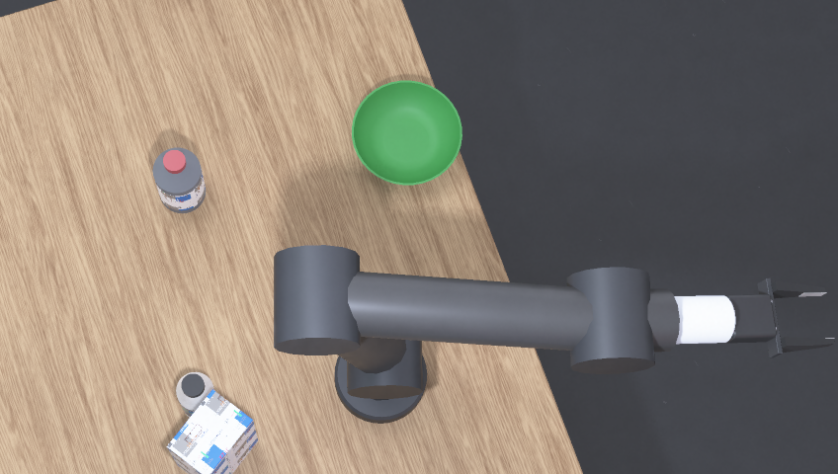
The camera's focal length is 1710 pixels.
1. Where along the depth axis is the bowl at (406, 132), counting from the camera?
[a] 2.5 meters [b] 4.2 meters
[a]
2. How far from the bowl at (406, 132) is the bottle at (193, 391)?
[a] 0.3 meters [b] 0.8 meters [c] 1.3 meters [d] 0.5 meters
[d]
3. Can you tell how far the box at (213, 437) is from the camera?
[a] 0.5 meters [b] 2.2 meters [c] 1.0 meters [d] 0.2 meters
[b]
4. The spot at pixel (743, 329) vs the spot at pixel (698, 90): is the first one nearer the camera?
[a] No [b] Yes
[b]
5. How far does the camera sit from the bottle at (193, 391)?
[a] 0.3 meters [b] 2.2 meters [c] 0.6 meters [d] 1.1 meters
[b]
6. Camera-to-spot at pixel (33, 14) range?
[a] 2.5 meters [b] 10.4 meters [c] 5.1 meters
[a]
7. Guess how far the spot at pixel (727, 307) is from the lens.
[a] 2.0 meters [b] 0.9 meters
[a]
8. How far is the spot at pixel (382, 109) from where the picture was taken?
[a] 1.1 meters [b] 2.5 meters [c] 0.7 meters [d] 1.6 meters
[b]
